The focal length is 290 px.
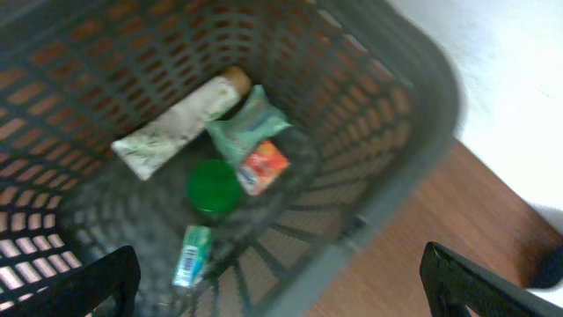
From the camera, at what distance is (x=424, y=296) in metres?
0.47

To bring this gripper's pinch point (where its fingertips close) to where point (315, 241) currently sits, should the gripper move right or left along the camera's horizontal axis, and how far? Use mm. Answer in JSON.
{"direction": "right", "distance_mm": 26}

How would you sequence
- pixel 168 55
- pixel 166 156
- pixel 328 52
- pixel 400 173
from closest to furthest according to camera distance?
pixel 400 173, pixel 328 52, pixel 168 55, pixel 166 156

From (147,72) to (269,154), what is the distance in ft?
0.64

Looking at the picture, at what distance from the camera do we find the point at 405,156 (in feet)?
0.73

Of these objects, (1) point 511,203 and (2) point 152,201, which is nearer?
(2) point 152,201

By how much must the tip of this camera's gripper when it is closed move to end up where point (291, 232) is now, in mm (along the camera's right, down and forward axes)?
(11, 43, 203)

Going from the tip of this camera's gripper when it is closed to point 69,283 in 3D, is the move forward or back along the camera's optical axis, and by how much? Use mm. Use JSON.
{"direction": "back", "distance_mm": 28}

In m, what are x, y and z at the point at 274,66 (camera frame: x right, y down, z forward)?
(-0.010, -0.129, 0.401)

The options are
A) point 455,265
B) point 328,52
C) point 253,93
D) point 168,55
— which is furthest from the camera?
point 253,93

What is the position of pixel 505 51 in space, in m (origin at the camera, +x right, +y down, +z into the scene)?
(0.303, -0.146, 0.384)

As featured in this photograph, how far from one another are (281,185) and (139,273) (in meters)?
0.35

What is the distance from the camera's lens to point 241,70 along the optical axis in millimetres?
439

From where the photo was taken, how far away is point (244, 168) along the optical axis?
16.44 inches

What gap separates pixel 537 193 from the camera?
19.99 inches

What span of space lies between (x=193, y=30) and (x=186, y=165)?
0.19m

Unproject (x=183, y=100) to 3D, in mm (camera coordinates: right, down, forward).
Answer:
(-147, -86, 425)

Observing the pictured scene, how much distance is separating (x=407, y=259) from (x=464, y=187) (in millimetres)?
177

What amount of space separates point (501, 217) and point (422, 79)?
0.44 m

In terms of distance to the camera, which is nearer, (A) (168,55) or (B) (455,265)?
(B) (455,265)

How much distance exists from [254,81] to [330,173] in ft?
0.64

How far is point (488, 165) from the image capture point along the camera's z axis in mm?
543

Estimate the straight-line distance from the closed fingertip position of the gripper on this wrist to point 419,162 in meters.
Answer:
0.15

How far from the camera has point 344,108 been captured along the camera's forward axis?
351mm

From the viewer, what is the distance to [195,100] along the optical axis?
0.42 m

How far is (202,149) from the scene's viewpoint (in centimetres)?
44.0

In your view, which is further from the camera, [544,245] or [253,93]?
[544,245]
